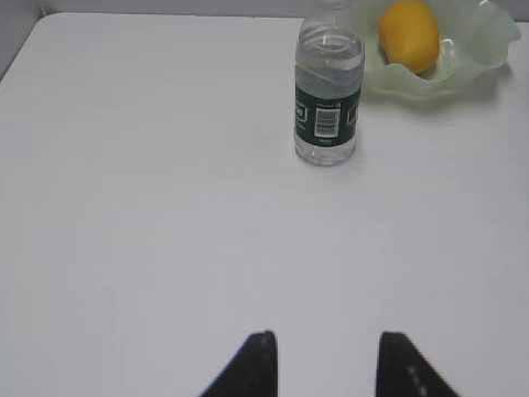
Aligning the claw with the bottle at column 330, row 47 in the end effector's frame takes 0.008m to the right and 0.049m up.
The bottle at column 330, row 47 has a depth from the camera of 0.432m.
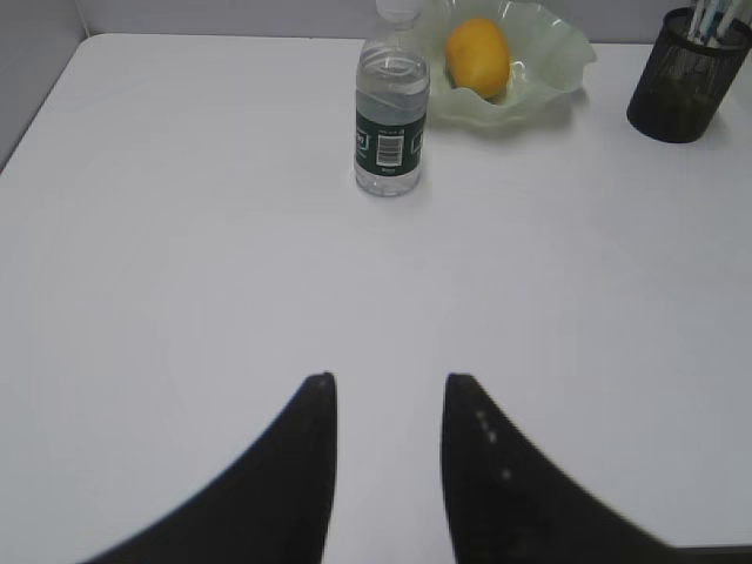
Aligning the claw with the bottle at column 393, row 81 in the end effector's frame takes 0.008m to the right and 0.042m up.
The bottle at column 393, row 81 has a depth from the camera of 0.434m.
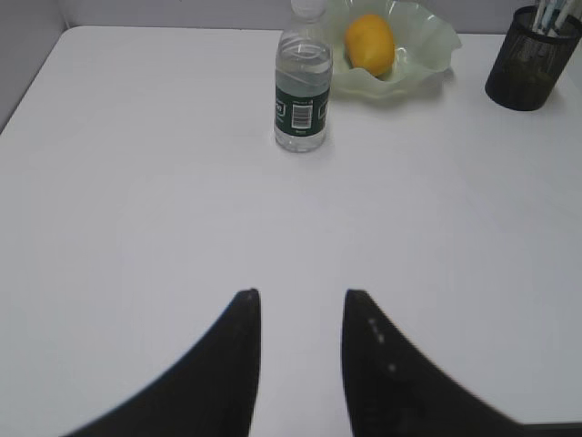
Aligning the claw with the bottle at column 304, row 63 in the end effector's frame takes 0.008m to the right and 0.042m up.
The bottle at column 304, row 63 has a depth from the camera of 0.434m.
